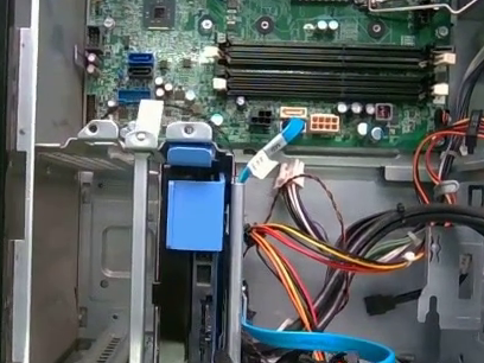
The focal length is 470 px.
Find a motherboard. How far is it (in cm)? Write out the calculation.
Pixel: (236, 20)
Opposite edges: (88, 33), (450, 33)
Span in pixels = 450 - 88 = 362 px
True span ~ 24.7 cm
Distance = focal length * true span / span in pixels = 470 * 24.7 / 362 = 32.1 cm
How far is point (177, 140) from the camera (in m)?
0.179
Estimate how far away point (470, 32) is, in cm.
32.8
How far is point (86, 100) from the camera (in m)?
0.323
